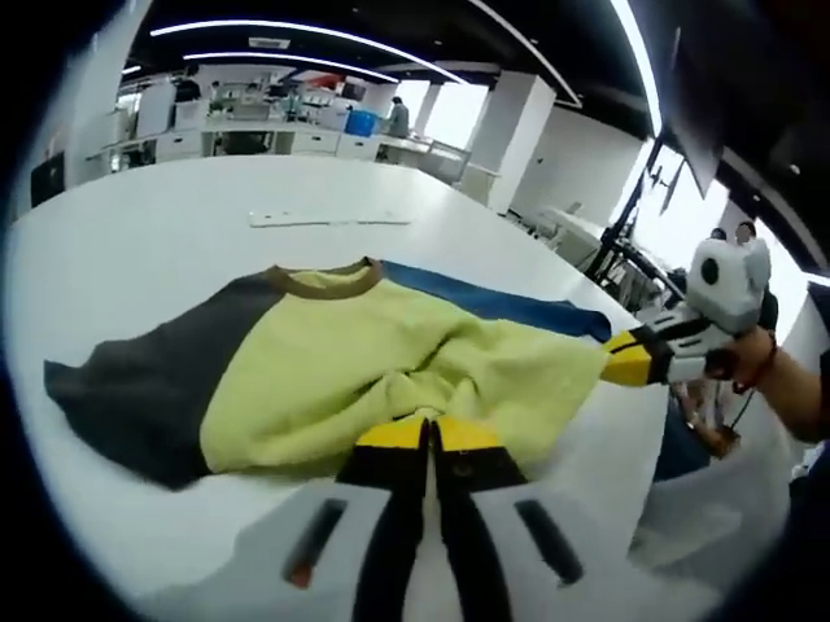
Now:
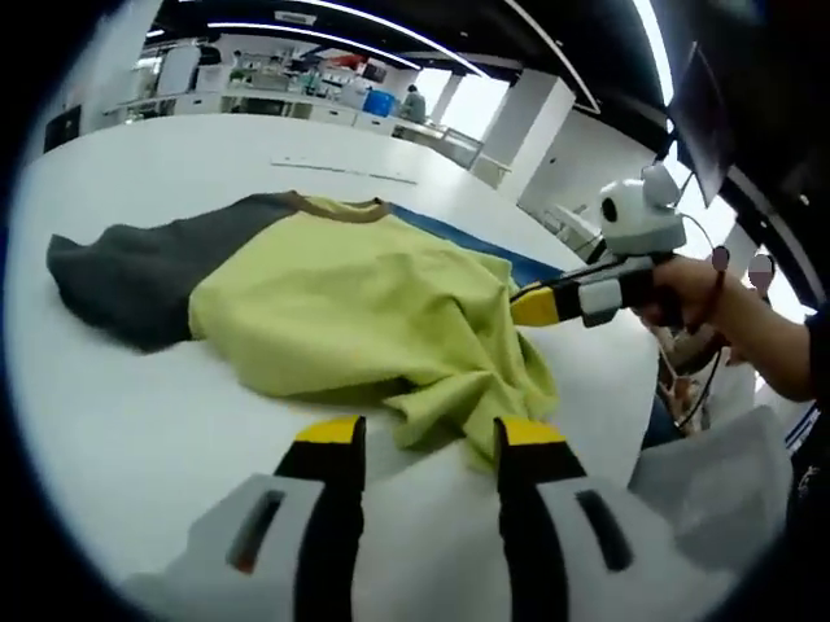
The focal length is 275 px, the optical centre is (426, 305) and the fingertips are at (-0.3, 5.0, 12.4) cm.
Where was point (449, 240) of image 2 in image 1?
[450, 300]
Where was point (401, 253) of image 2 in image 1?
[400, 332]
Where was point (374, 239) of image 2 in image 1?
[369, 317]
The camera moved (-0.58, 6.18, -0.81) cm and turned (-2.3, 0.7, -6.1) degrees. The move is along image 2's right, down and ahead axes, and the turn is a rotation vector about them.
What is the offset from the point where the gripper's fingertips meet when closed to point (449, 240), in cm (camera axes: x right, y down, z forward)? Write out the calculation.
Same point in image 1: (450, 300)
Lens distortion: small
With the camera's turn undone = (450, 300) rotated by (2.3, -0.7, 6.1) degrees = (448, 291)
Shift in y = 291 - 240 = 51 px
Pixels from centre = 291 - 305 = -14 px
Depth = (focal length × move down - pixels from centre × move ahead) / shift = (275 × 6.18 - (-14) × (-0.81)) / 51 = (1699.5 - 11.34) / 51 = 1688.16 / 51 = 33.1 cm
Right of the camera ≈ 2.8 cm
Down from the camera ≈ -8.0 cm
From the fingertips = (right, down, depth) - fingertips = (2.8, -8.0, 33.1) - (-0.3, 5.0, 12.4) = (3.1, -13.0, 20.7) cm
Between the fingers? no
